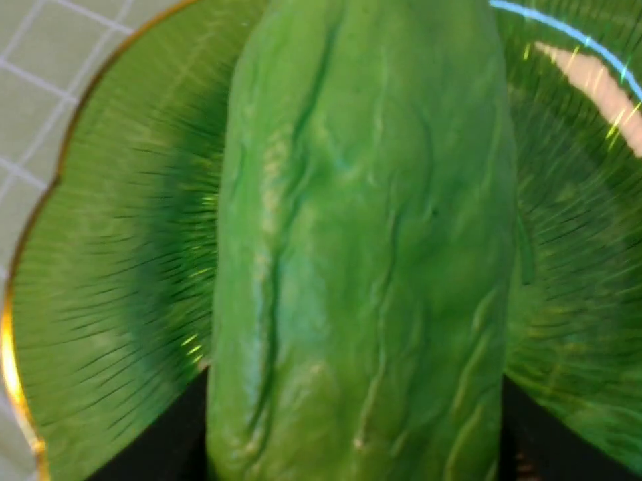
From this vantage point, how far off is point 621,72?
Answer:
approximately 0.214 meters
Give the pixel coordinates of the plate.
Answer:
108,280
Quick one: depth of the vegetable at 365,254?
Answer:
approximately 0.081 meters
